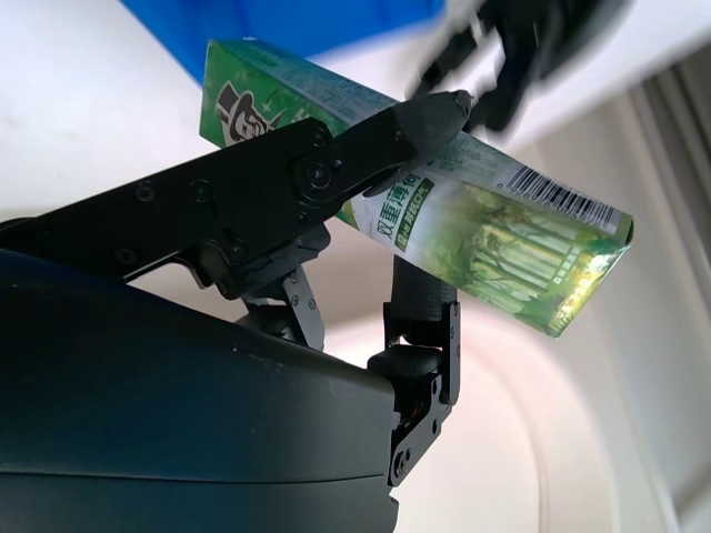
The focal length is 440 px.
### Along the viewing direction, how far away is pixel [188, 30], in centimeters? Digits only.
25.7

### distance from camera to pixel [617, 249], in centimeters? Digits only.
9.6

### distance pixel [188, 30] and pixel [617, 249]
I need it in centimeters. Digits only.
26.6

